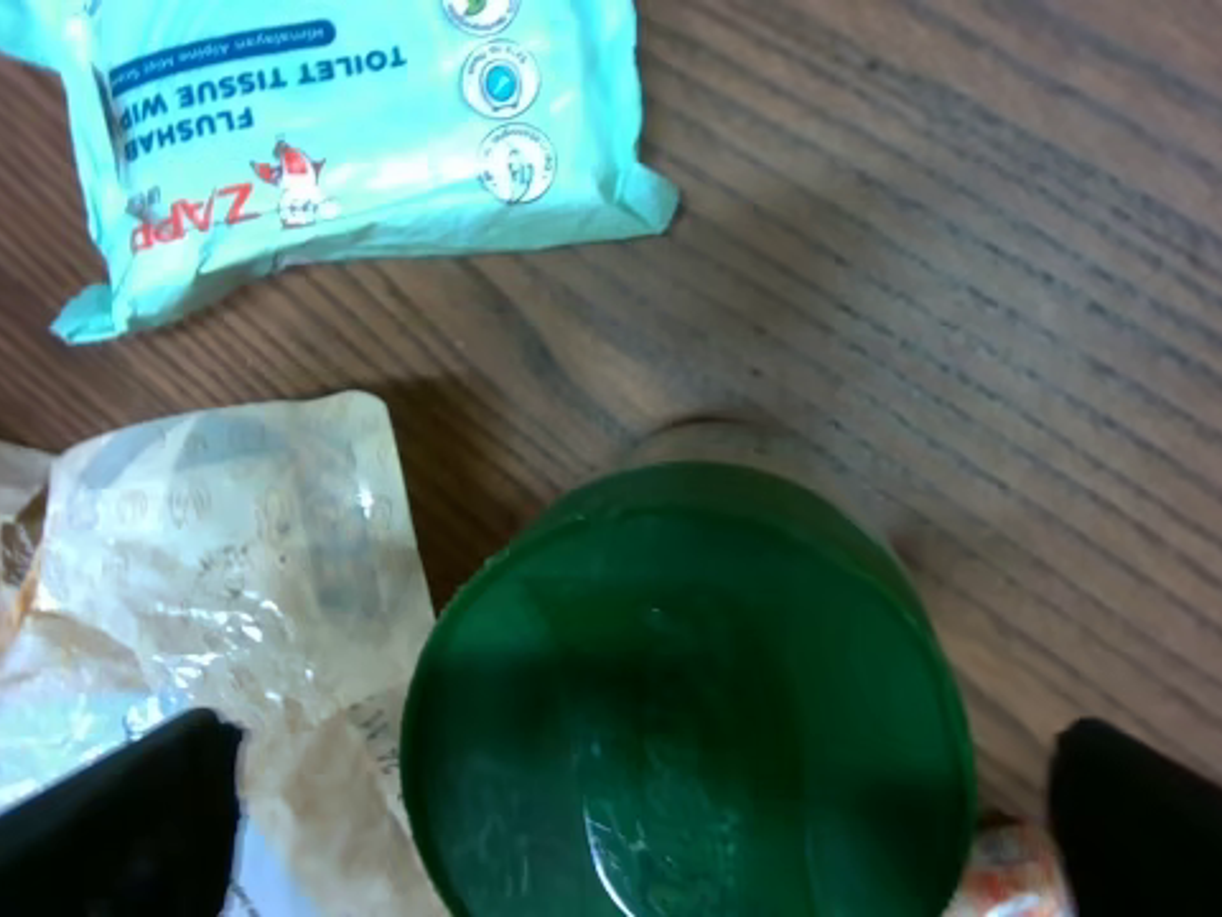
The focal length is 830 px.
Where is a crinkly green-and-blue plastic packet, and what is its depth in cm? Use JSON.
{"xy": [306, 131], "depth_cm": 14.6}
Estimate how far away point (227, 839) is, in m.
0.093
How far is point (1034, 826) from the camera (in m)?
0.173
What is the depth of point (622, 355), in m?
0.173
